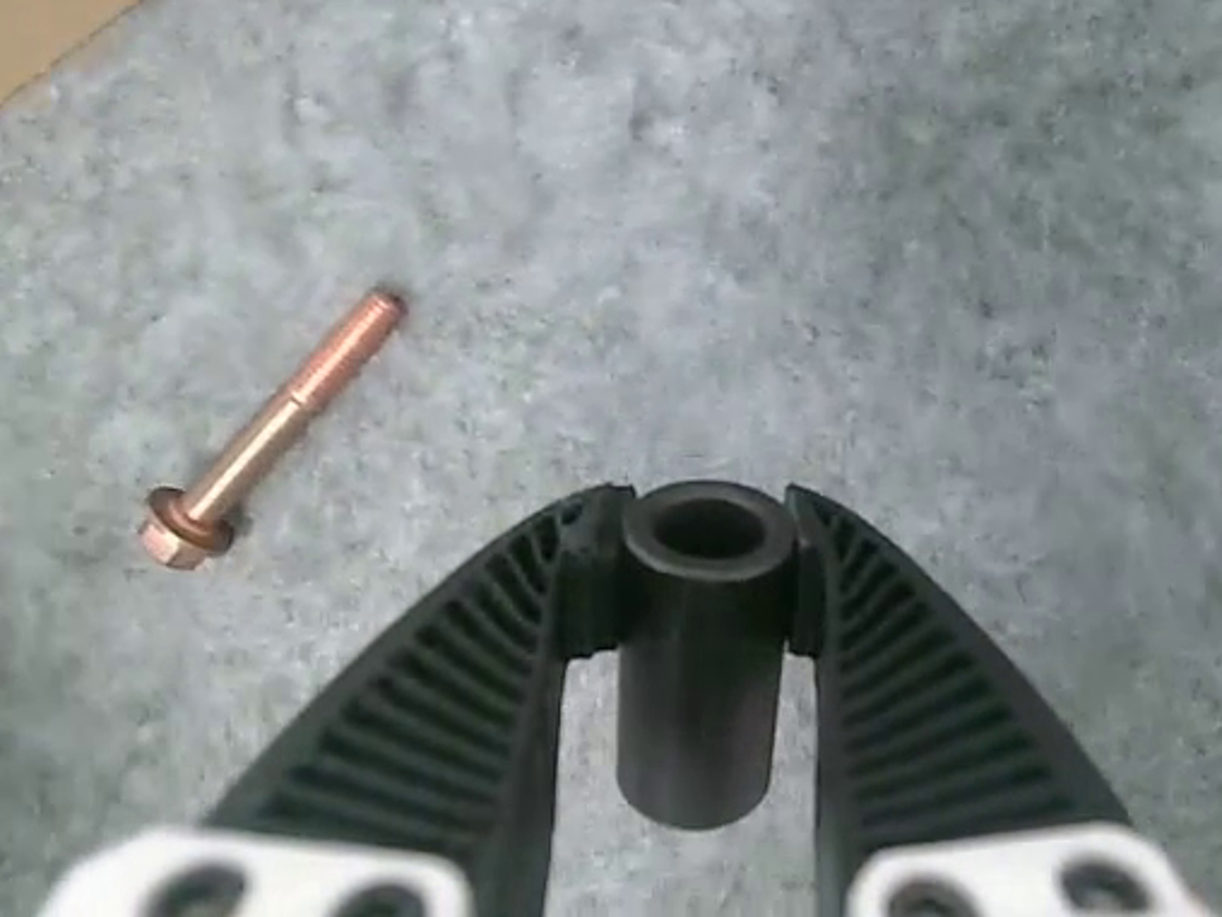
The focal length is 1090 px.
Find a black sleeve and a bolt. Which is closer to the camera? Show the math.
Black sleeve: at (703, 667), depth ≈ 12.1 cm
Bolt: at (275, 434), depth ≈ 23.6 cm
Comparison: 12.1 < 23.6
Answer: black sleeve
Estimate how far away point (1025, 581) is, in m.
0.205
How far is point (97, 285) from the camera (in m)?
0.260
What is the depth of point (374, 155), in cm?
24.5
